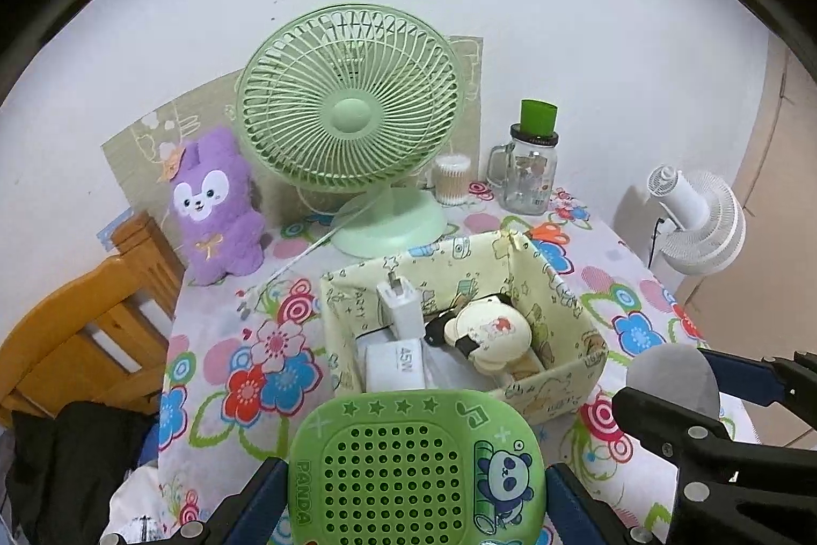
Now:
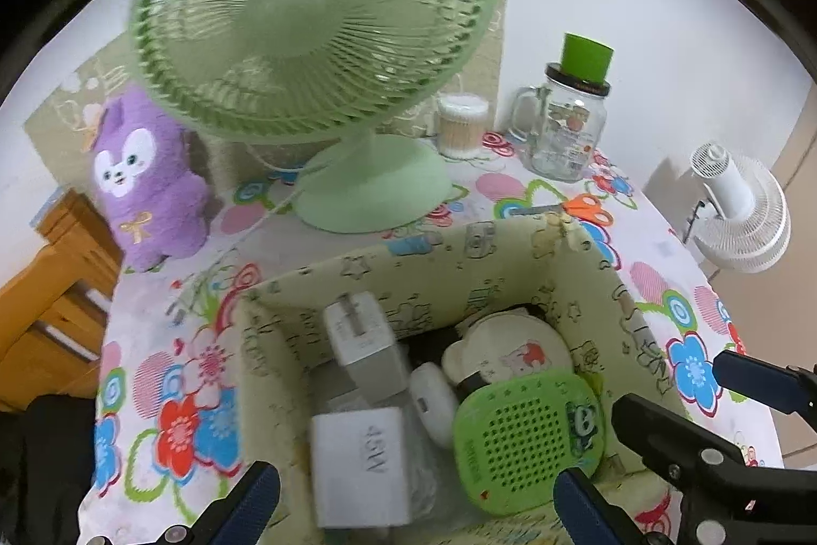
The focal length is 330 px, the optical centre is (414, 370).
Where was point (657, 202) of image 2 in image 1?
[629, 227]
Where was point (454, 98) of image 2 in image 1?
[446, 158]
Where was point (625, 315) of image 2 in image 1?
[551, 281]
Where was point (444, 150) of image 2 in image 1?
[440, 198]
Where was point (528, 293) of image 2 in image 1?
[497, 285]
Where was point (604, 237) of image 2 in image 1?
[561, 252]
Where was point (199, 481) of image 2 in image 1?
[263, 423]
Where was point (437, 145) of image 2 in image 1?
[435, 195]
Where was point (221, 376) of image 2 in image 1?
[285, 350]
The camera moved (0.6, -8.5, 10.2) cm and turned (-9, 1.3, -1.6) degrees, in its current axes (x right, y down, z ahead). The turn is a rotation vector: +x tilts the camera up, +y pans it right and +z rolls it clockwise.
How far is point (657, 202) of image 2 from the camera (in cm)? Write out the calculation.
Same point in image 1: (629, 227)
Lens distortion: too large to triangulate
Depth ≈ 59.0 cm
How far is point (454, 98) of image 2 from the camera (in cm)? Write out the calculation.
Same point in image 1: (446, 158)
Lens distortion: too large to triangulate
Depth ≈ 28.0 cm
